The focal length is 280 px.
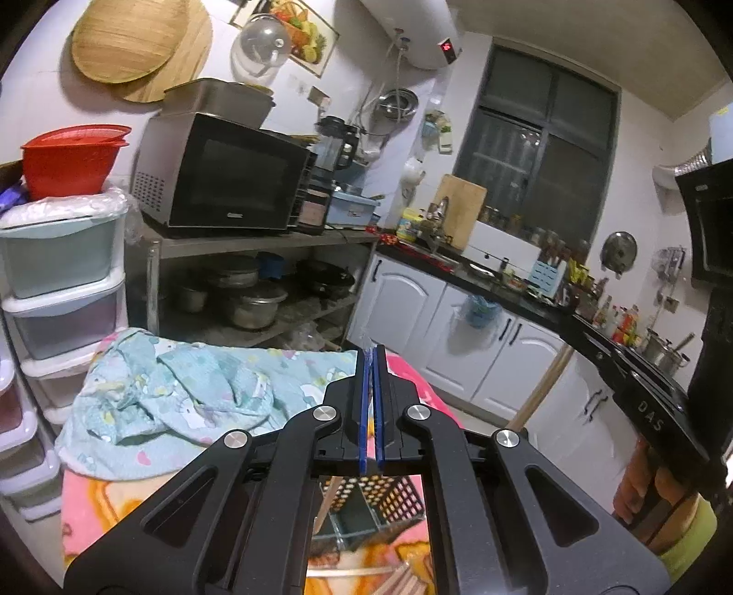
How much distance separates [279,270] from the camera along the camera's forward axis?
1.128 metres

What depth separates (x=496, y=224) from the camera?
1761 mm

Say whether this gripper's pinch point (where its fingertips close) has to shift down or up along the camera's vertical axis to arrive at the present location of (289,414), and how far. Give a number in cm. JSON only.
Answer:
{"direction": "down", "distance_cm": 17.6}

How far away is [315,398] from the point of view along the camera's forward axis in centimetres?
51.4

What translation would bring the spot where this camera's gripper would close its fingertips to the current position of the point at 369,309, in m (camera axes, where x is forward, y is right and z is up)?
(1.480, 0.021, -0.064)

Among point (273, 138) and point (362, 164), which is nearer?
point (273, 138)

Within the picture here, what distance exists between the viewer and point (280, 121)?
3.326 ft

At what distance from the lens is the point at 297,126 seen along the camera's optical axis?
111.1 centimetres

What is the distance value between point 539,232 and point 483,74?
4.212 feet

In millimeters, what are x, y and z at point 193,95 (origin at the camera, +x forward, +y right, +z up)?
(435, -391, 445)

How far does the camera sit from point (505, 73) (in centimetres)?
154.9

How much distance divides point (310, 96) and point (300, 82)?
0.334 ft

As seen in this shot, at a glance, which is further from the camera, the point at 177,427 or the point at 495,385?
the point at 495,385

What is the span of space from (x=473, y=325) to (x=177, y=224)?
1260mm

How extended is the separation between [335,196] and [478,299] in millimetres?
821

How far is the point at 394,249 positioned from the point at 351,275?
0.281 metres

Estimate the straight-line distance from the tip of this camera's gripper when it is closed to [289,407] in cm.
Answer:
38.7

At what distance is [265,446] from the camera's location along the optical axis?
0.069 meters

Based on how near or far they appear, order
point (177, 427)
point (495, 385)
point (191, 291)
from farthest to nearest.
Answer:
point (495, 385) → point (191, 291) → point (177, 427)

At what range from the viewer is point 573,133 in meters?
1.431

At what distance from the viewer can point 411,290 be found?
1485 mm

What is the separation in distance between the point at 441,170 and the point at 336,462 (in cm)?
204.2

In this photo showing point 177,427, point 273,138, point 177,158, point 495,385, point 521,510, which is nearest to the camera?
point 521,510

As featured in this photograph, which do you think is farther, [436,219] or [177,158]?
[436,219]

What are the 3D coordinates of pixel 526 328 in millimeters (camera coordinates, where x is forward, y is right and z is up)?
(1256, 812, -185)

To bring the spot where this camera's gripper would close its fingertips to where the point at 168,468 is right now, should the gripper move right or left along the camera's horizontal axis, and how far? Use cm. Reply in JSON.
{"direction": "left", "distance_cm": 28.5}

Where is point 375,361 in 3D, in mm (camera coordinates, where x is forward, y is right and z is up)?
(111, 4, -28)
